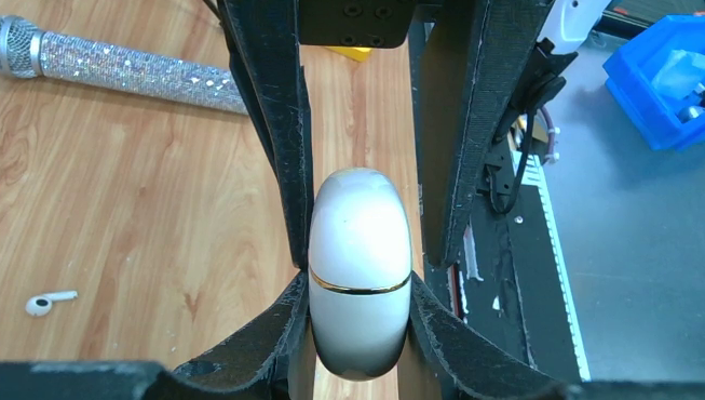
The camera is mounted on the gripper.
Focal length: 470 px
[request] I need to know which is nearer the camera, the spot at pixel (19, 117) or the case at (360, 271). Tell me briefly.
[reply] The case at (360, 271), by the look of it.
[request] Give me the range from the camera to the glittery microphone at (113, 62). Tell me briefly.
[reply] 42.3 centimetres, roughly.
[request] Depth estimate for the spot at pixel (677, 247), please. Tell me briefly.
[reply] Maybe 56.5 centimetres.
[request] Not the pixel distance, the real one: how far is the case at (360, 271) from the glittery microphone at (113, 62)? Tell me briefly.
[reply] They're about 41.3 centimetres apart.
